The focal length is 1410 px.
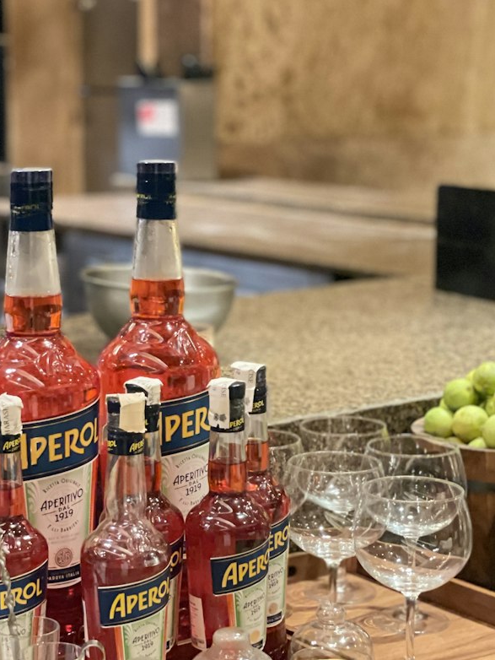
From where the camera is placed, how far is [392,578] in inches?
50.3

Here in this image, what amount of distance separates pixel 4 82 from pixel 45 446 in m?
5.41

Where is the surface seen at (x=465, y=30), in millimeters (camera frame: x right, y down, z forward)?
(923, -1270, 6042)

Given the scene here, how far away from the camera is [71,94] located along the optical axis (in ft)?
20.9

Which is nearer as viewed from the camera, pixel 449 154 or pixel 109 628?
pixel 109 628

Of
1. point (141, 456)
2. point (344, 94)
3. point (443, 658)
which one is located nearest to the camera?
point (141, 456)

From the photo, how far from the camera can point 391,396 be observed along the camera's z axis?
1741 millimetres

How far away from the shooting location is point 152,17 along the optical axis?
5472 millimetres

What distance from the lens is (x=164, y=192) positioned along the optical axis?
112cm

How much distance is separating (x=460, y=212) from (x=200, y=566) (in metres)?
1.50

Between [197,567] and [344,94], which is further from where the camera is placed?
[344,94]

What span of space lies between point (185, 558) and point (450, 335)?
112 cm

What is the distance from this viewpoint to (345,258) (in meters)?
3.36

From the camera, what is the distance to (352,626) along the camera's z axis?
1.18 m

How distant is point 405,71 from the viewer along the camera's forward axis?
5.89 m

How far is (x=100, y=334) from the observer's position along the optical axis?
2.21m

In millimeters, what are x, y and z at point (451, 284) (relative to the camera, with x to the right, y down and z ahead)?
(373, -83, 2602)

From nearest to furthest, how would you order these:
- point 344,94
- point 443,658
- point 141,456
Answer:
point 141,456 < point 443,658 < point 344,94

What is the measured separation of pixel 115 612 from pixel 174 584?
0.30ft

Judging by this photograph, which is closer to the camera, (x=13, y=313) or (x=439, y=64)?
(x=13, y=313)

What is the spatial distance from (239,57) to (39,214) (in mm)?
4429

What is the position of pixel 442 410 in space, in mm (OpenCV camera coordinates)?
(222, 92, 1618)

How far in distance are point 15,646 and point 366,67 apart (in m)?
4.99
